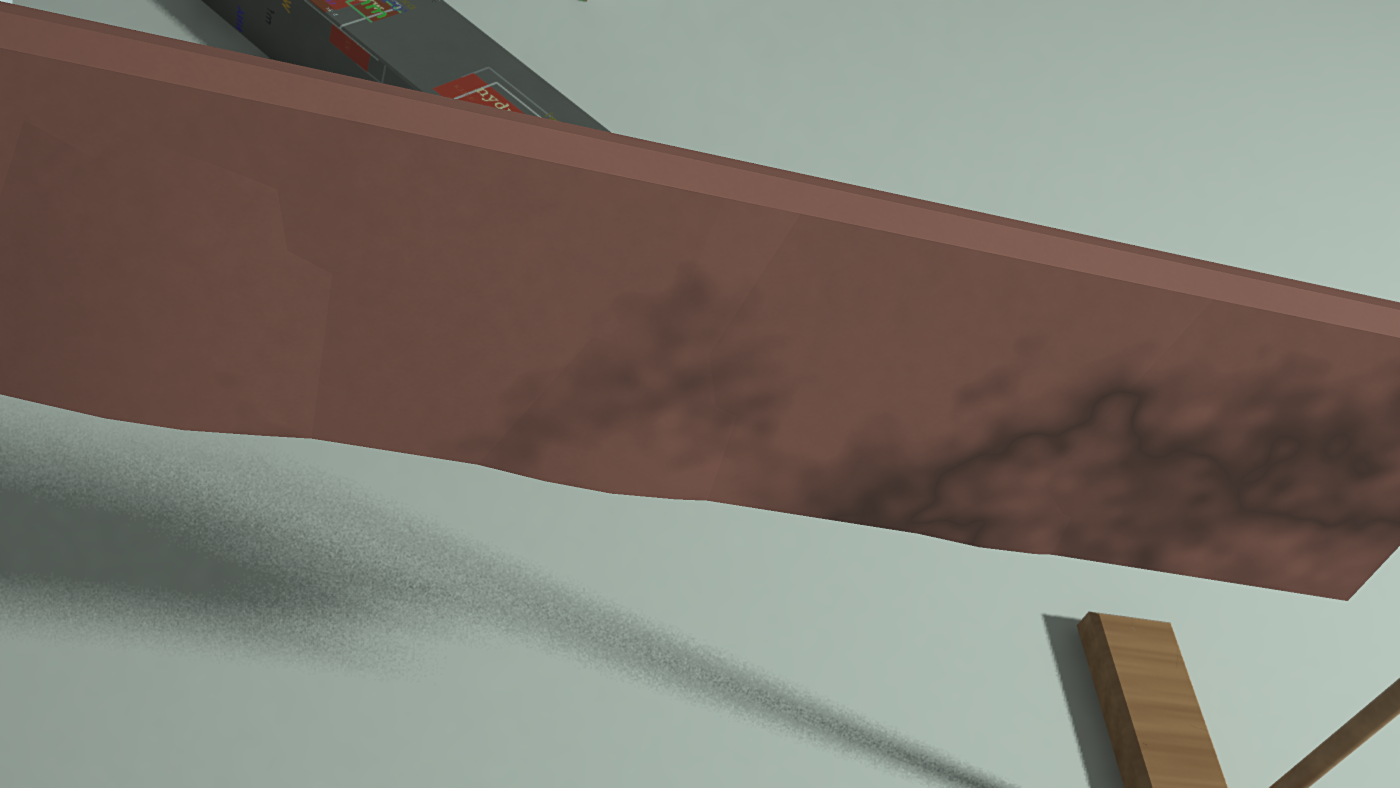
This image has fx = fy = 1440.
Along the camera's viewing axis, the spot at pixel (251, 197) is 206 millimetres out.
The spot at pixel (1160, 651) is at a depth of 449 millimetres.
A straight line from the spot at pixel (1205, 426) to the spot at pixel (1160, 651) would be 213 millimetres long.
